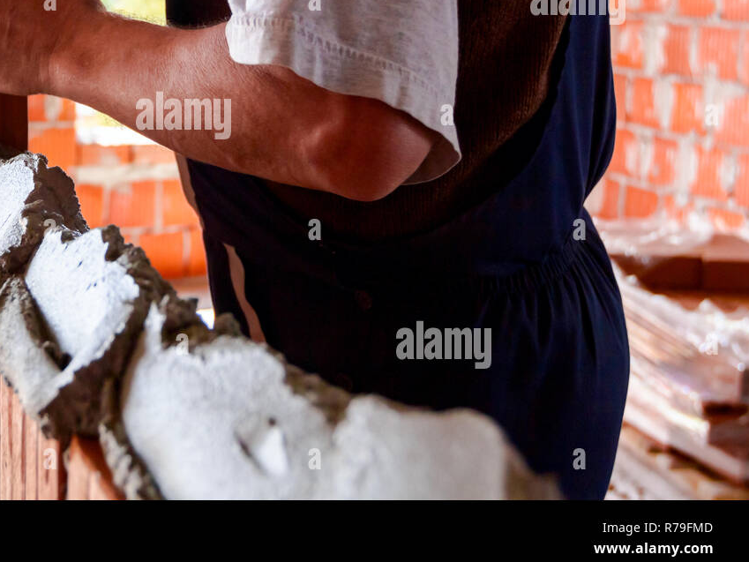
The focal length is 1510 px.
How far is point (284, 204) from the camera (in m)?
1.162
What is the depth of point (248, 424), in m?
0.748
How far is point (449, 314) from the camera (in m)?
1.128
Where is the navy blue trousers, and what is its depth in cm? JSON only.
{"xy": [526, 350], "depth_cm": 114.3}
